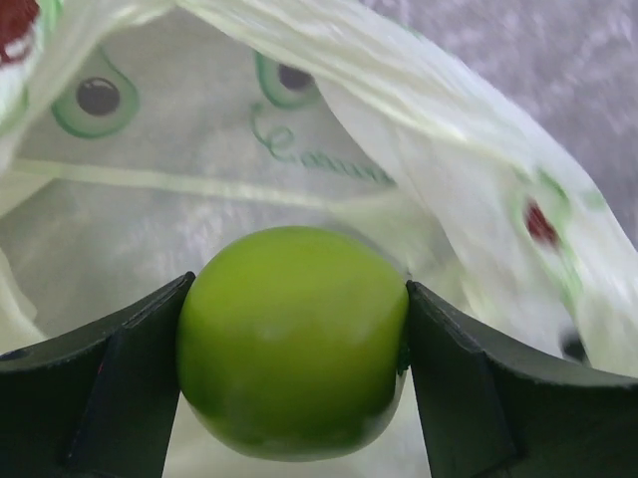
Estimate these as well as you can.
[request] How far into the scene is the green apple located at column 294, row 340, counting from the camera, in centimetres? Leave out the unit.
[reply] 10.4
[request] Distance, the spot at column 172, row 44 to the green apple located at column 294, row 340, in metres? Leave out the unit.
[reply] 0.214
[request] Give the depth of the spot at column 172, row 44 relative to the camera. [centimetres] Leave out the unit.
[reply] 23.6
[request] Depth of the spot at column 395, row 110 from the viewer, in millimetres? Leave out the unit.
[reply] 184
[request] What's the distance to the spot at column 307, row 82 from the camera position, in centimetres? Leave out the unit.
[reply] 25.9
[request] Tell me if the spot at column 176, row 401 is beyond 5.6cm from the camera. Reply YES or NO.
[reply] YES.
